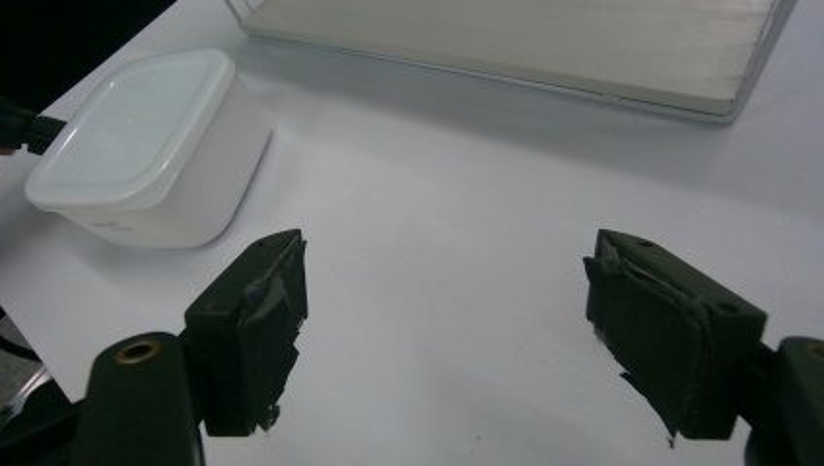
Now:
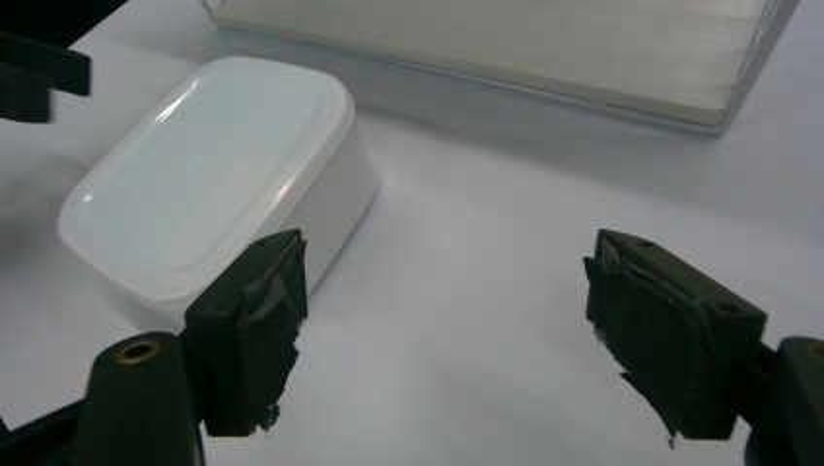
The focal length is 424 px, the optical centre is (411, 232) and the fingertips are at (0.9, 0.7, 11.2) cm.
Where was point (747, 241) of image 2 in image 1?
[755, 224]
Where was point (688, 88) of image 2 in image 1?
[699, 80]
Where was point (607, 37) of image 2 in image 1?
[618, 34]
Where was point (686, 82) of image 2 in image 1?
[697, 74]
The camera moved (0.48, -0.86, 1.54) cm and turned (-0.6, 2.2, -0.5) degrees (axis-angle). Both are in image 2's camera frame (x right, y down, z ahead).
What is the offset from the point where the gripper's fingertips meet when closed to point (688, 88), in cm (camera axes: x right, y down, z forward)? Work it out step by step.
In image 1: (699, 80)
Lens distortion: small, but the point shifts too little to triangulate reliably
Depth by eye ≈ 20.3 cm
Right of the camera ≈ 13.4 cm
Down from the camera ≈ -7.0 cm
From the fingertips = (right, down, depth) - fingertips = (13.4, -7.0, 20.3) - (0.9, 0.7, 11.2) = (12.5, -7.7, 9.1) cm
If I closed now, would that point be between the fingertips? no
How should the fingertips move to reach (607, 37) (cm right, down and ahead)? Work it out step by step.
In image 1: (618, 34)
Lens distortion: small
With the camera's turn undone = (618, 34) rotated by (0.6, -2.2, 0.5) degrees = (601, 34)
Shift in x = 601 - 607 = -6 px, too small to triangulate
Depth by eye ≈ 23.4 cm
Right of the camera ≈ 10.9 cm
Down from the camera ≈ -10.9 cm
From the fingertips = (right, down, depth) - fingertips = (10.9, -10.9, 23.4) - (0.9, 0.7, 11.2) = (10.0, -11.6, 12.2) cm
If I closed now, would that point be between the fingertips? no
